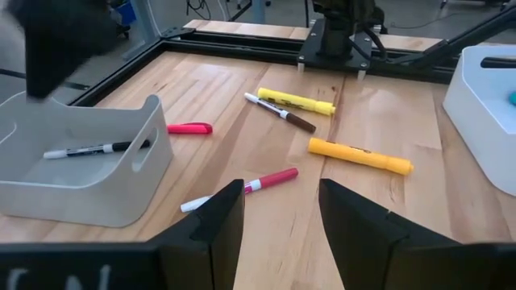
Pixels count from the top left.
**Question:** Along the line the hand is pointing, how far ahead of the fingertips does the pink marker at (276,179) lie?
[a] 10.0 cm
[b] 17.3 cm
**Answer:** b

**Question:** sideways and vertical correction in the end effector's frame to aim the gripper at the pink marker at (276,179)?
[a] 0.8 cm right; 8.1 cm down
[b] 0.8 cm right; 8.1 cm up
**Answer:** a

